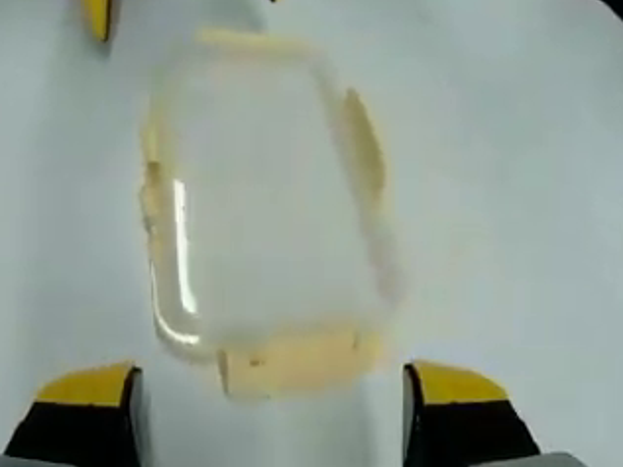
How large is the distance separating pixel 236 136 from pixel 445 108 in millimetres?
151

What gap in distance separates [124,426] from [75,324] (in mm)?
82

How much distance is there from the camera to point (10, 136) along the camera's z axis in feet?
0.548

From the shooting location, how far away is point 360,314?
18.2cm

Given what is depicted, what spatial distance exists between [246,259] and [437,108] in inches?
6.83

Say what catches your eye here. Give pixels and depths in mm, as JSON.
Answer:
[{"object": "container", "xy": [262, 218], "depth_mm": 190}]

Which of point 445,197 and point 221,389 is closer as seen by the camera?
point 221,389

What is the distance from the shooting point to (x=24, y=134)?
17.0 centimetres

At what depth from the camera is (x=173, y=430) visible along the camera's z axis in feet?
0.458

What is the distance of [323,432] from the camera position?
0.513ft

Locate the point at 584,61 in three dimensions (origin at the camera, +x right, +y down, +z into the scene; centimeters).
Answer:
(36.7, -20.5, 42.7)

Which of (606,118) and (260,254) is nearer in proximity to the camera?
(260,254)

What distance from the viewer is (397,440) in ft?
0.534

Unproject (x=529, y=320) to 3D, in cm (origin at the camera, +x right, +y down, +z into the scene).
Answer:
(12.3, 5.3, 21.0)

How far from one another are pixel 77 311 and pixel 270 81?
16.5 cm

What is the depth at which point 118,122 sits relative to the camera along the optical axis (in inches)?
7.50

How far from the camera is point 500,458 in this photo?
6.9 centimetres

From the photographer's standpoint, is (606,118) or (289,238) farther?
(606,118)
